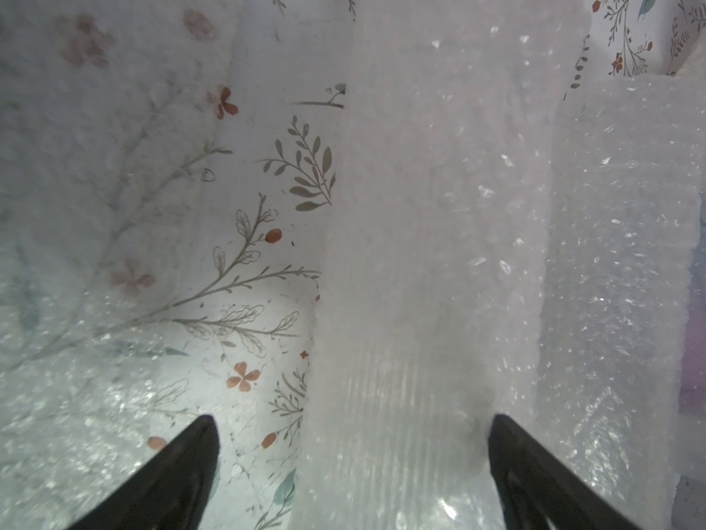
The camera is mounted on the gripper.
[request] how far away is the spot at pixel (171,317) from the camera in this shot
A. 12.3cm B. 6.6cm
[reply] A
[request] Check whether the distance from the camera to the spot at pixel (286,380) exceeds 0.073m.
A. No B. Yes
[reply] B
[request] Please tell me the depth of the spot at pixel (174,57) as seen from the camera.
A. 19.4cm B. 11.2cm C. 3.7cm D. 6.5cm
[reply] B
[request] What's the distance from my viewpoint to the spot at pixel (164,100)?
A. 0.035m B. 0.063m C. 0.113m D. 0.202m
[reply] C
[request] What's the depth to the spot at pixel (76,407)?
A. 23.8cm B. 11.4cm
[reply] B
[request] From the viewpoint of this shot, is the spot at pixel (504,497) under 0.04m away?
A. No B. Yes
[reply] A
